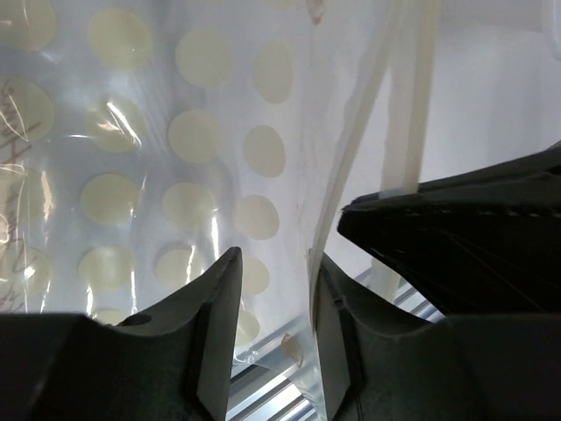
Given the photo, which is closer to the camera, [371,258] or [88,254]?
[88,254]

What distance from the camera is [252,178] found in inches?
8.94

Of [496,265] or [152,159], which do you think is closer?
[496,265]

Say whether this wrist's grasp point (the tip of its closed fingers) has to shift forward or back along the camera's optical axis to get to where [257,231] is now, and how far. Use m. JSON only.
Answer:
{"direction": "forward", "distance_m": 0.091}

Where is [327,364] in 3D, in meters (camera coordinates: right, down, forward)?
(0.014, 0.045, 0.102)

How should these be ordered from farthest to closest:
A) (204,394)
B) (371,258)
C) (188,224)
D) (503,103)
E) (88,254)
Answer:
(503,103) > (371,258) > (188,224) > (88,254) > (204,394)

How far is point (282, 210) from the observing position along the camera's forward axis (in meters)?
0.245

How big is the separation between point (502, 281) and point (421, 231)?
2.7 centimetres

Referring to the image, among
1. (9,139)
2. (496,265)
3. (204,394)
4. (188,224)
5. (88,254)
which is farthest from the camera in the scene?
(188,224)

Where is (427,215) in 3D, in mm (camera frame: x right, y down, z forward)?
(45, 0, 106)

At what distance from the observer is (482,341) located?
3.3 centimetres

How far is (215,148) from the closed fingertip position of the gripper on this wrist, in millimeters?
93

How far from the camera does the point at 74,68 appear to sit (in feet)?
0.540

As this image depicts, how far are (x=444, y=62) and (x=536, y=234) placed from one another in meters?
0.245

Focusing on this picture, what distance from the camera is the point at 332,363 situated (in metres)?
0.092

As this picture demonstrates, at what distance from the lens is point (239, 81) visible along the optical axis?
0.205 meters

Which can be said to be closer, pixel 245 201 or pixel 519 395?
pixel 519 395

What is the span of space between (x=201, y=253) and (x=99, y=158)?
0.275 ft

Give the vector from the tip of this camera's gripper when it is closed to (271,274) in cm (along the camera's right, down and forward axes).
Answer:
(-0.6, 2.6, 10.8)

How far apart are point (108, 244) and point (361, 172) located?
0.614 feet

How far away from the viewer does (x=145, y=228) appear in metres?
0.203

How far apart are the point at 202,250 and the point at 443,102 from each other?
0.238 metres

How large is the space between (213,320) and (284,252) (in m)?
0.170

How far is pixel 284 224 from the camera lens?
249 millimetres

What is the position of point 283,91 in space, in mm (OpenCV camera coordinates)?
(1, -79, 220)

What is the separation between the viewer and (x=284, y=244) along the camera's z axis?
0.255 meters

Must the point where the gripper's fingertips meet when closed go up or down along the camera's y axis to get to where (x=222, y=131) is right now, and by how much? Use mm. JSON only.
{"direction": "up", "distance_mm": 70}
